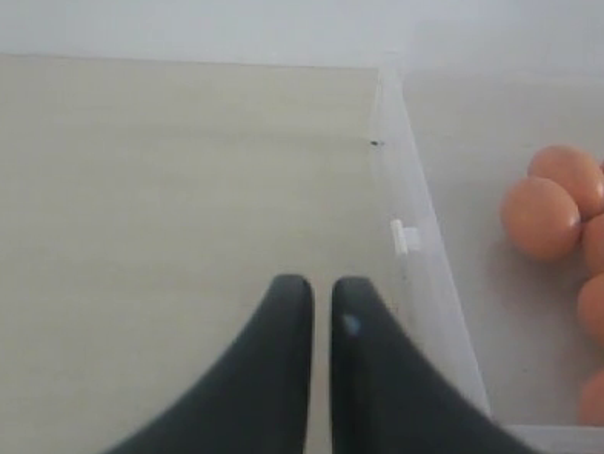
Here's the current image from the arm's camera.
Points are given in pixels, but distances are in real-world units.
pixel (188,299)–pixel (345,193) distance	0.136 metres
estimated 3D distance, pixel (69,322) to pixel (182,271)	0.064 metres
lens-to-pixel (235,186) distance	0.500 metres
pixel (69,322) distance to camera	0.400 metres
